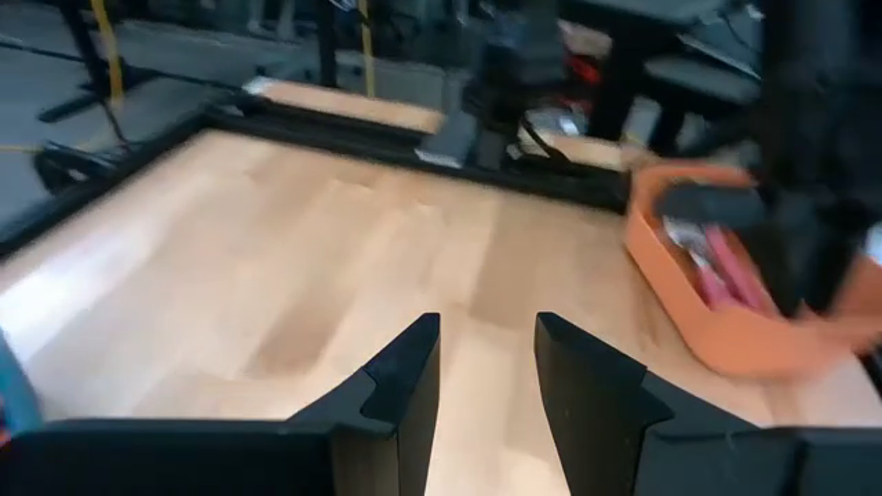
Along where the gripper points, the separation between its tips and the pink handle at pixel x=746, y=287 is 0.25 metres.
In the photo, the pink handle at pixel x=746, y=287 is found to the right of the gripper.
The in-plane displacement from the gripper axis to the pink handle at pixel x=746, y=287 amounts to 0.25 metres to the right and 0.10 metres down.
